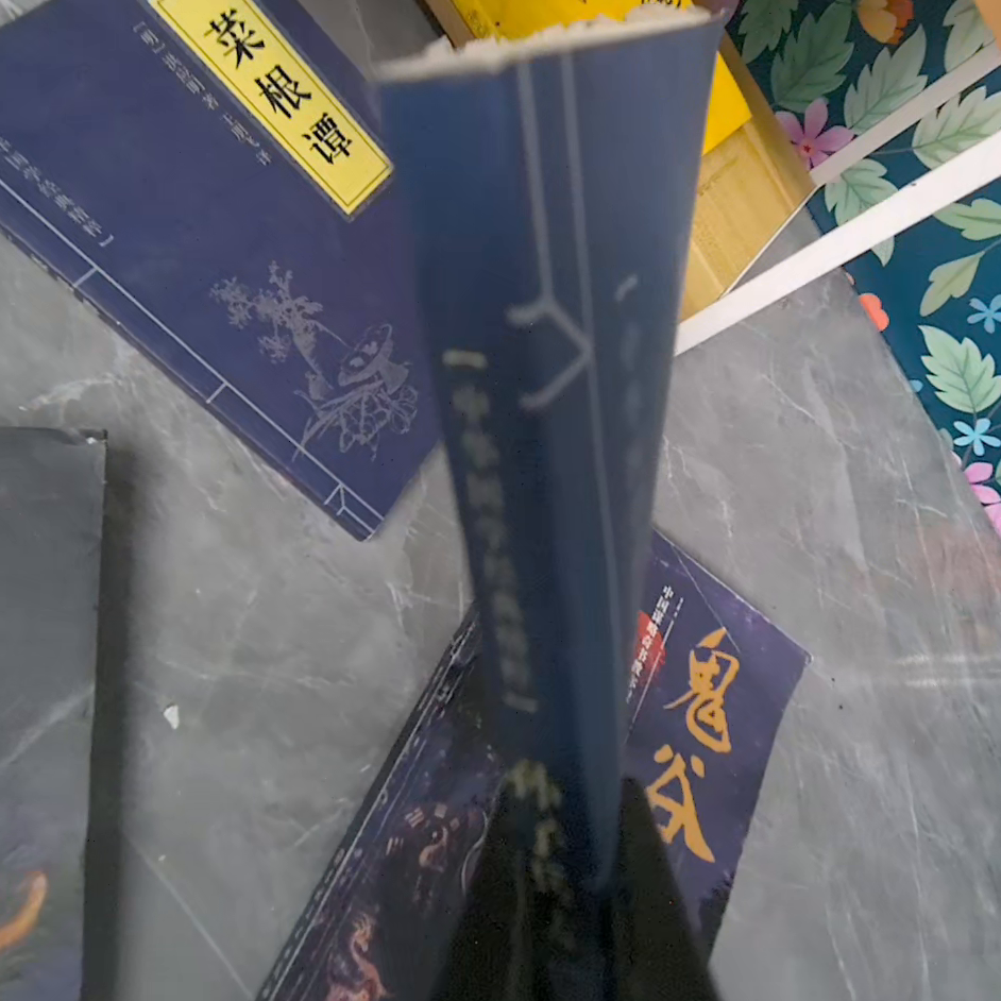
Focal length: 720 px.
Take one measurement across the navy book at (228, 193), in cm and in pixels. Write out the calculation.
Real span ~ 13.2 cm
Edge pixels: (115, 325), (346, 57)
Apparent span = sqrt((346 - 115)**2 + (325 - 57)**2) = 354 px
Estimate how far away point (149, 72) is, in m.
0.24
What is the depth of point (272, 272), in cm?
25.6
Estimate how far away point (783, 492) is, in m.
0.42
